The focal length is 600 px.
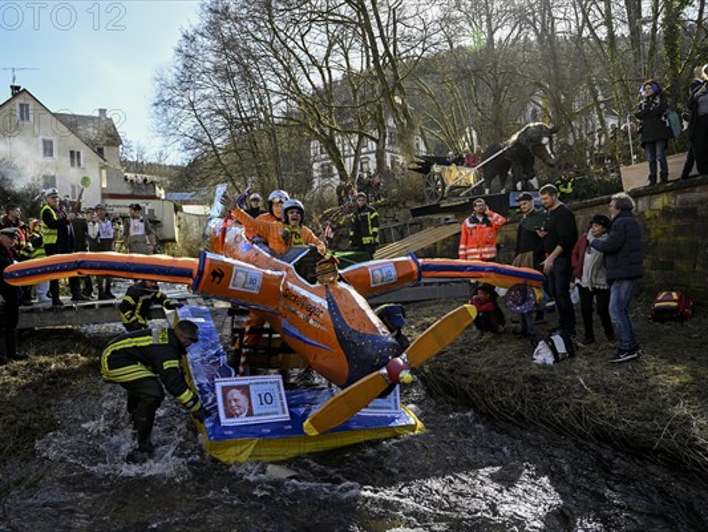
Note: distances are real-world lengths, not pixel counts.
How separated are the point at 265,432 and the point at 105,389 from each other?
326 cm

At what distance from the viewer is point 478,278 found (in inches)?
289

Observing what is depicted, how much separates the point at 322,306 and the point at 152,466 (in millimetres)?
2039

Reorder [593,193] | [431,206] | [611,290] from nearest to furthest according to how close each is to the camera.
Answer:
1. [611,290]
2. [593,193]
3. [431,206]

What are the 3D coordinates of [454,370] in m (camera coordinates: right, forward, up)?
(1.24, 7.36, -1.28)

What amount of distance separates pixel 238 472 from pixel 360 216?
8.76 m

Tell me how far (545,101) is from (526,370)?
21.5 metres

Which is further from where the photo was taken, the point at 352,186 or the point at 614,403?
the point at 352,186

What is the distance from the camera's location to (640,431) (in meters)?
5.09

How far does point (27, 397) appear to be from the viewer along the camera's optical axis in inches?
264

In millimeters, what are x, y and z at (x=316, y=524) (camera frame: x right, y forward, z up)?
(-259, 4140, -1796)

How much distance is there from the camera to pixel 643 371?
6078 mm

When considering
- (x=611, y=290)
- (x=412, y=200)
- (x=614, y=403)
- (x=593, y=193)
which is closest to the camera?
(x=614, y=403)

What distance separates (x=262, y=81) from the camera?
2721 cm

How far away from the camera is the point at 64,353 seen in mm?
8985

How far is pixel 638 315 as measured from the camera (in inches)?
333

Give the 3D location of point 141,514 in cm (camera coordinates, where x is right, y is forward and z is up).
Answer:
(-154, 429, -180)

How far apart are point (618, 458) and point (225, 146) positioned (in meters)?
29.2

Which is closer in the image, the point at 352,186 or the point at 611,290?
the point at 611,290

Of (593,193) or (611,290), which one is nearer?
(611,290)

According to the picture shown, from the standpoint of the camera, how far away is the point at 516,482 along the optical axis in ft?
15.6

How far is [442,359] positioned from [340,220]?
45.2ft

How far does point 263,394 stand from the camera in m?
5.54
